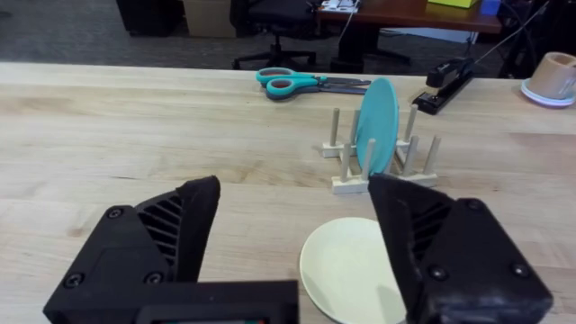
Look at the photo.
<question>Which has the lower depth value, the small round pale cream-yellow plate at column 354, row 268 or point column 25, row 193?
A: the small round pale cream-yellow plate at column 354, row 268 B: point column 25, row 193</question>
<answer>A</answer>
<question>camera to the darker teal plate at column 376, row 125 distance pls
A: 381 mm B: 245 mm</question>
<answer>A</answer>
<question>How far does point column 294, row 166 lie from the point of view of this shot?
A: 431 mm B: 250 mm C: 741 mm D: 1274 mm</question>
<answer>A</answer>
<question>In this picture, how far from the camera is point column 207, row 175?
A: 817 mm B: 418 mm</question>
<answer>B</answer>
<question>Find the depth of point column 401, row 61.
A: 11857 mm B: 2660 mm C: 25031 mm D: 5616 mm</question>
<answer>B</answer>
